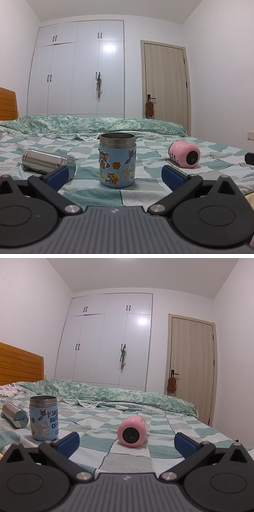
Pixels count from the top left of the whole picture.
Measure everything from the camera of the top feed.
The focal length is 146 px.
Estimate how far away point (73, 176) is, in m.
0.340
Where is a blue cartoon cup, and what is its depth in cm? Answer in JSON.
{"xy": [117, 160], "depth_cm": 28.0}
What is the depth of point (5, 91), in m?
1.516
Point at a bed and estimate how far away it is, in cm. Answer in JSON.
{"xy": [155, 193], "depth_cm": 22.2}
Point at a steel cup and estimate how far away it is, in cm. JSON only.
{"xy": [47, 162], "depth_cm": 31.7}
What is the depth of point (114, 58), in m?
2.259
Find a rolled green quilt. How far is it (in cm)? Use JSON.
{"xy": [92, 125], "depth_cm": 117.8}
